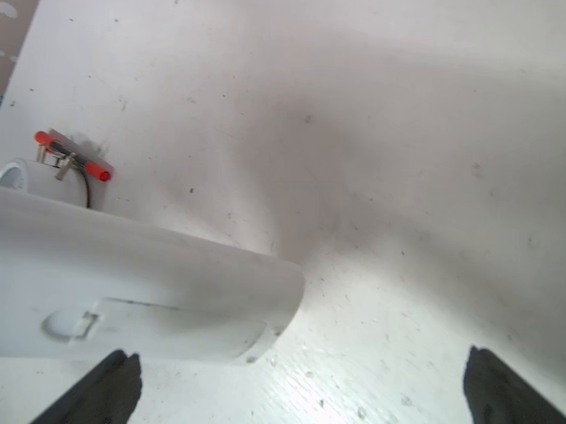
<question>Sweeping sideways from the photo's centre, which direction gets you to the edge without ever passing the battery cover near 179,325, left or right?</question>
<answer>right</answer>
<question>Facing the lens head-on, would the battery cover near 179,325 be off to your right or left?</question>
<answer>right</answer>
